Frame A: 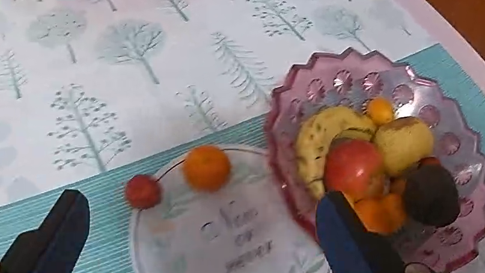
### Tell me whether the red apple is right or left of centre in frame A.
right

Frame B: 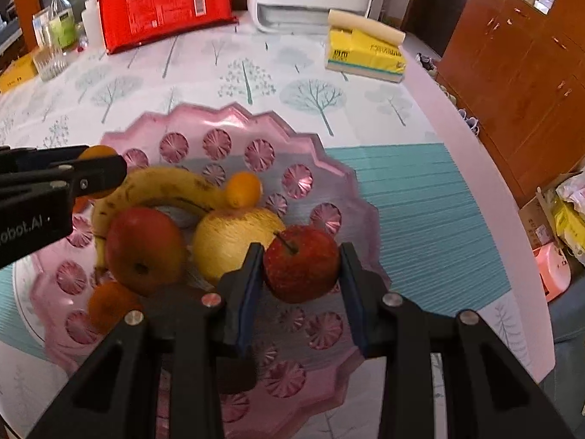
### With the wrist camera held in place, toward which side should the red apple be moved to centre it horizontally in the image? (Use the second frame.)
right

